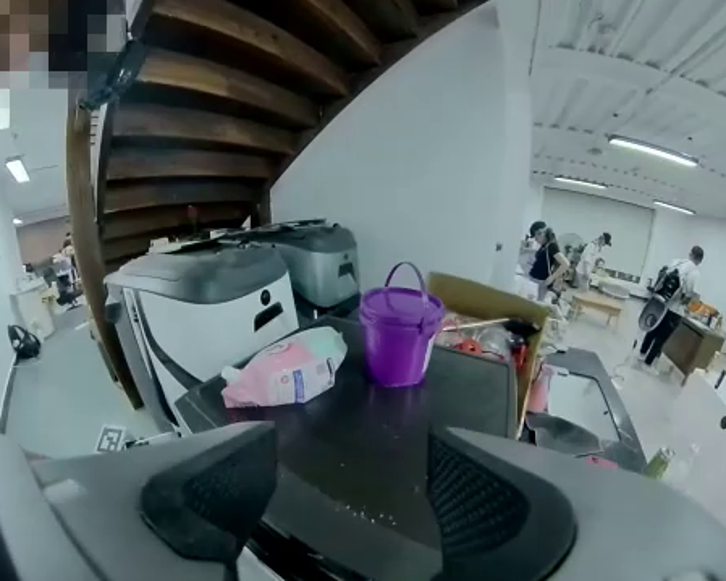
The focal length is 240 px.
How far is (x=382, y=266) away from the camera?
64.42 inches

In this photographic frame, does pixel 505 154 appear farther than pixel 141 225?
No

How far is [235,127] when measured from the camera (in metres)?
1.15

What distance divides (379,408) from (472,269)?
1220 mm

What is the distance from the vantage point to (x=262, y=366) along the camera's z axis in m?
0.38

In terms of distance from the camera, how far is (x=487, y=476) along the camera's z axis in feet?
0.17

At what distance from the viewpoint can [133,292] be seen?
0.57 metres

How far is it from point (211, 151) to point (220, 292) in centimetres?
121.2

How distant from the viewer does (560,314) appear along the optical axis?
5.537 ft

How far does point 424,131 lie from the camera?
4.108ft

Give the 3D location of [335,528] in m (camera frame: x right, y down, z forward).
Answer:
(-0.031, 0.284, 0.215)

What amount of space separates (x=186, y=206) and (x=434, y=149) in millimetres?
1727

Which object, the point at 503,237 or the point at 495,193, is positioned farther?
the point at 503,237

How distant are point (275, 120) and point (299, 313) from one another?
119.3 cm

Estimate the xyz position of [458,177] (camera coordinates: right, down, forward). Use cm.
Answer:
(53.5, -63.9, 126.9)

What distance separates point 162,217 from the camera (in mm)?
1414
